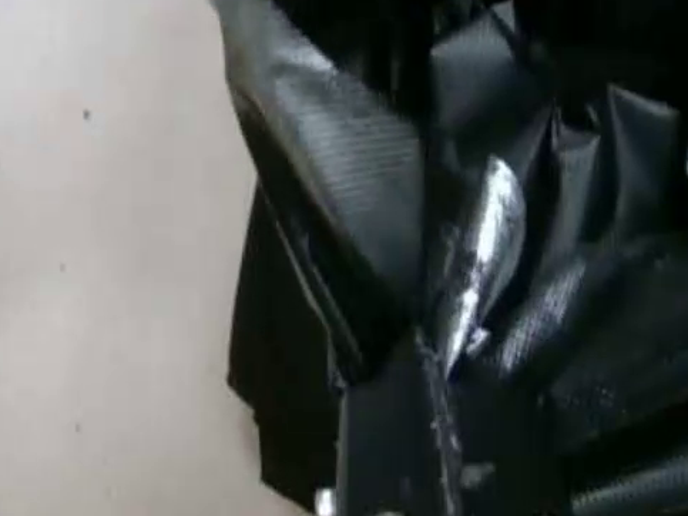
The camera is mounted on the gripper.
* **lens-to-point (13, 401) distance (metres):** 0.387
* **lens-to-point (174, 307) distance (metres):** 0.307
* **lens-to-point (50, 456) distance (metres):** 0.384
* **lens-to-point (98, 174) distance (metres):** 0.311
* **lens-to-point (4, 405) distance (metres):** 0.393
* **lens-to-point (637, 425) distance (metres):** 0.119
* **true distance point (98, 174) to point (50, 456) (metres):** 0.142
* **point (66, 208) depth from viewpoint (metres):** 0.327
